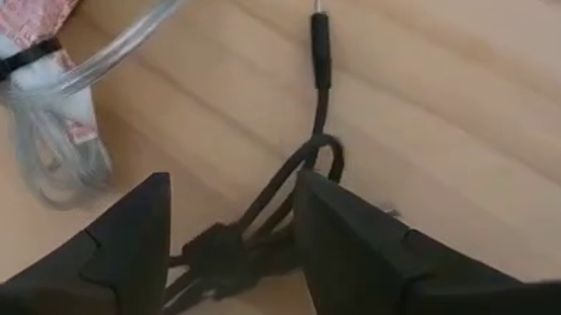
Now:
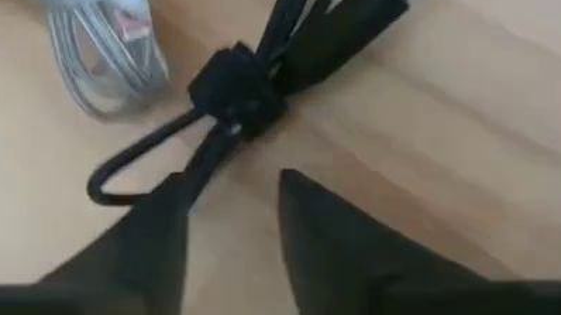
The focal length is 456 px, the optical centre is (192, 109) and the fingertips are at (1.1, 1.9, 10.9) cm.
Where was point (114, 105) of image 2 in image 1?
[65, 195]
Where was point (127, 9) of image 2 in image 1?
[77, 119]
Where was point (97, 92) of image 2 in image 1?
[50, 184]
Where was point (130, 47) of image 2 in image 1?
[79, 148]
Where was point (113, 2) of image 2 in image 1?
[65, 114]
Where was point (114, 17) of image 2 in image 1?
[67, 125]
